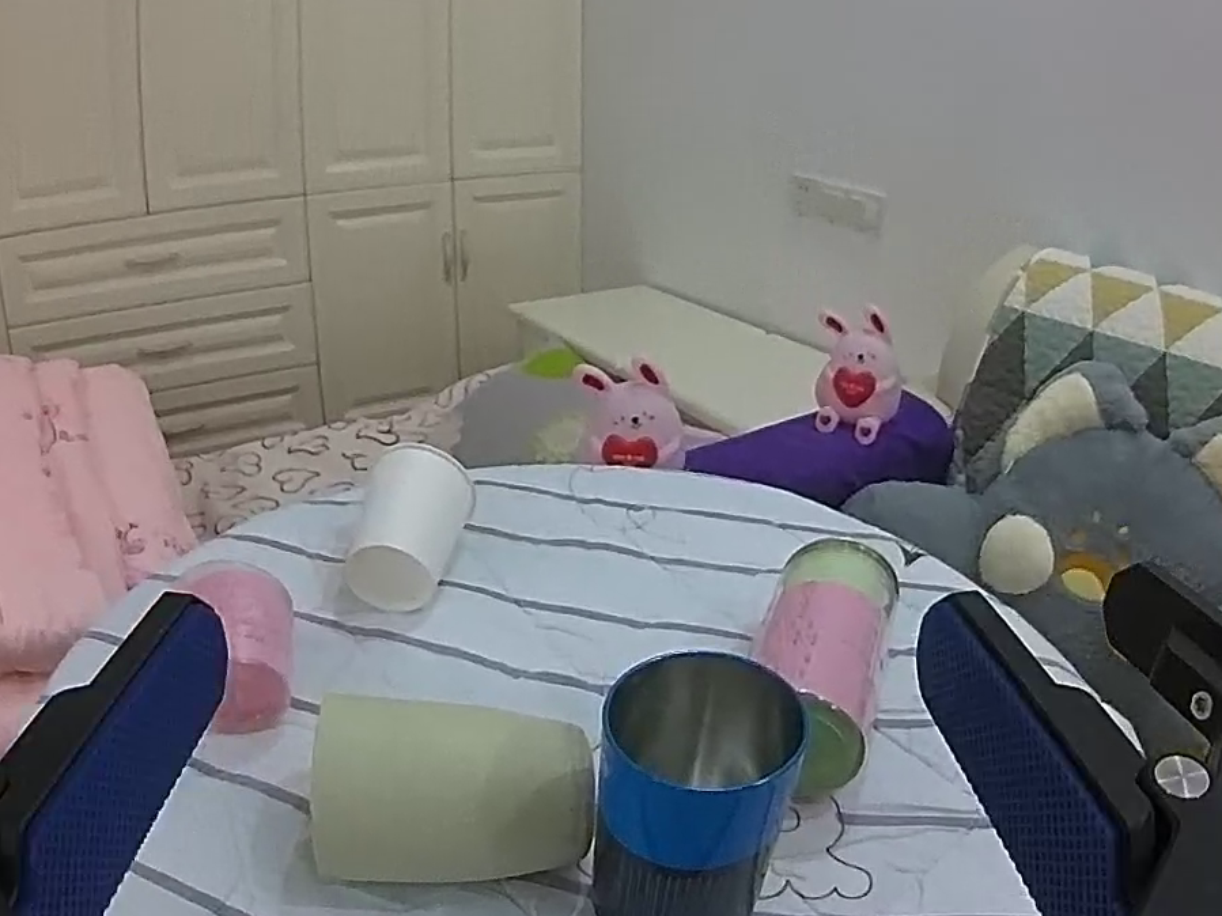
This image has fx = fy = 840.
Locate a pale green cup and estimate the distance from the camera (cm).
<450, 790>, 26.7 centimetres
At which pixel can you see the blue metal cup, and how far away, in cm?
<695, 803>, 21.8 centimetres
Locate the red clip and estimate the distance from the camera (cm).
not in view
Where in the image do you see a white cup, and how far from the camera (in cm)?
<409, 532>, 45.6 centimetres
